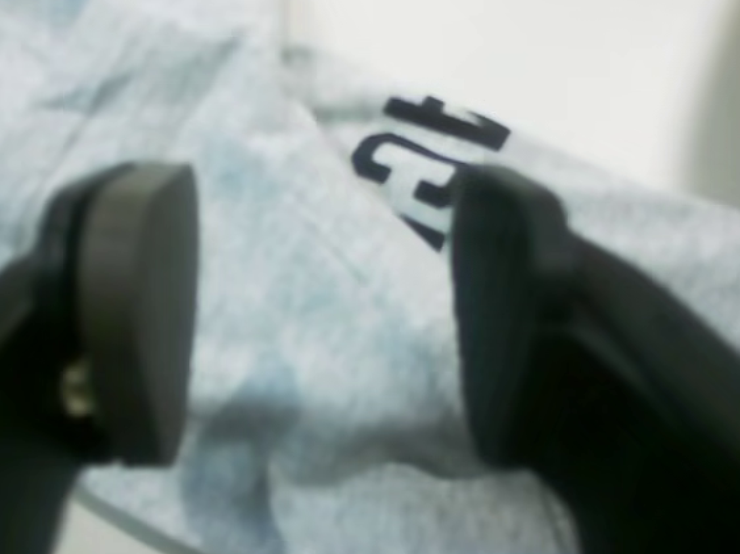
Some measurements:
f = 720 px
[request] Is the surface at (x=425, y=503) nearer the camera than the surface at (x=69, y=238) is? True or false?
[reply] false
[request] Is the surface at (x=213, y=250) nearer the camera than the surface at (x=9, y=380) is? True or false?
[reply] false
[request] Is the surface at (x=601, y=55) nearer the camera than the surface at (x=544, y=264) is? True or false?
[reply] false
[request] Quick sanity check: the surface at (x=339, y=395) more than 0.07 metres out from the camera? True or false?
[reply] true
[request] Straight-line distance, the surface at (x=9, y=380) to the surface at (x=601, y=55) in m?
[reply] 0.190 metres
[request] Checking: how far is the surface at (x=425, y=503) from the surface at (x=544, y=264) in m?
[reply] 0.121 metres
